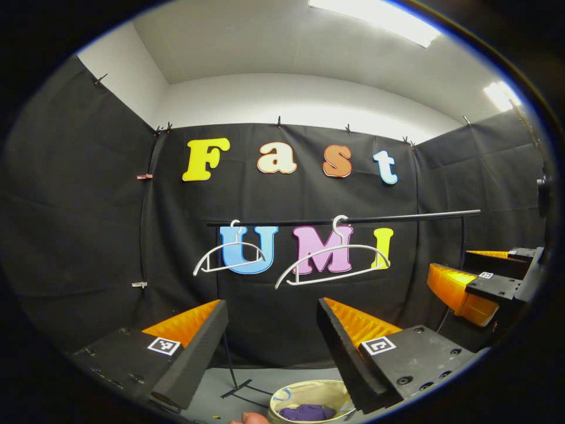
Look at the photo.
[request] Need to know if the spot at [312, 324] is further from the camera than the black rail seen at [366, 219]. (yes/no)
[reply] yes
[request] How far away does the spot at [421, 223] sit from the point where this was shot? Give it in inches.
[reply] Somewhere near 41.9 in.
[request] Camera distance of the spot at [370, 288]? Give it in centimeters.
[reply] About 101.4 cm from the camera.
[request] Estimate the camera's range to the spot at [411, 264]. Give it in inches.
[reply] Roughly 41.5 in from the viewpoint.
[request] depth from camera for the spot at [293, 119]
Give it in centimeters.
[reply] I'd say 120.0 cm.
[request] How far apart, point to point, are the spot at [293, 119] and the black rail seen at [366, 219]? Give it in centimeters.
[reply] roughly 106.9 cm
